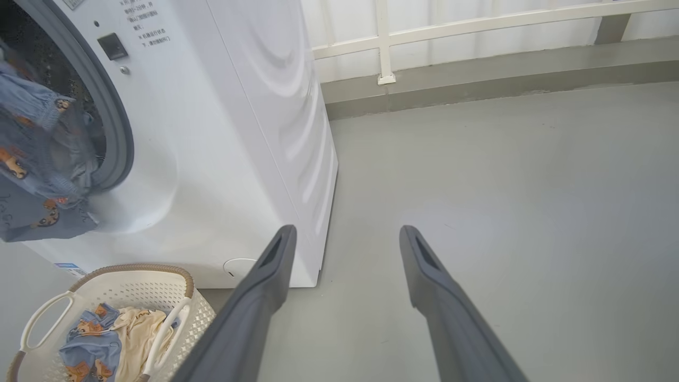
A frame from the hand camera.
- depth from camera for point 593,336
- Close to 34.0 centimetres.
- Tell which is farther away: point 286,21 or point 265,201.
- My answer is point 286,21.
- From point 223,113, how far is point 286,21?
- I get 25.8 centimetres.
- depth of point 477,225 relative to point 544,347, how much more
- Around 17.6 centimetres deeper.
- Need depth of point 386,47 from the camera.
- Somewhere near 91.5 centimetres.
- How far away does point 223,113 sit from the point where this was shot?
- Close to 25.7 centimetres.
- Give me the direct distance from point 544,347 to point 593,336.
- My estimate is 6.9 centimetres.
